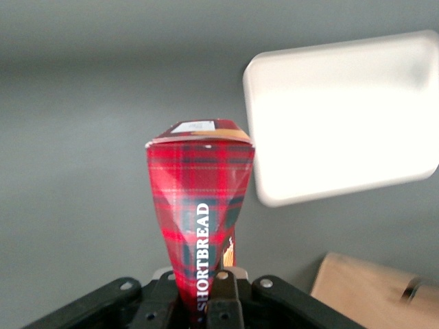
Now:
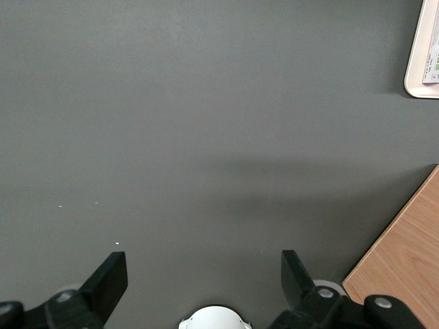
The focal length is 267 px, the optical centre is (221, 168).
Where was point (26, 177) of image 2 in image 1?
out of view
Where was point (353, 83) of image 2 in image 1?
hidden
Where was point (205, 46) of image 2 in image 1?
[35, 206]
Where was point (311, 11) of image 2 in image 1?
[139, 149]
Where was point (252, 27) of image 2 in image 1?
[81, 177]
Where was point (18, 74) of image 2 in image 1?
out of view
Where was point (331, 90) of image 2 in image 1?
hidden
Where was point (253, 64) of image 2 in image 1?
[94, 211]
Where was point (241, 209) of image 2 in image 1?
out of view
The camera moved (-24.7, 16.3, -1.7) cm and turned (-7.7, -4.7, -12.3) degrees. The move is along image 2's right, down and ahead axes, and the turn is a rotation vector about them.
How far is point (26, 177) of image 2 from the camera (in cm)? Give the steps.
Same point in image 1: out of view, so can't triangulate
Depth by eye ~ 56.4 cm
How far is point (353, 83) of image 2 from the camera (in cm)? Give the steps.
Same point in image 1: hidden, so can't triangulate
Depth by eye ~ 51.1 cm
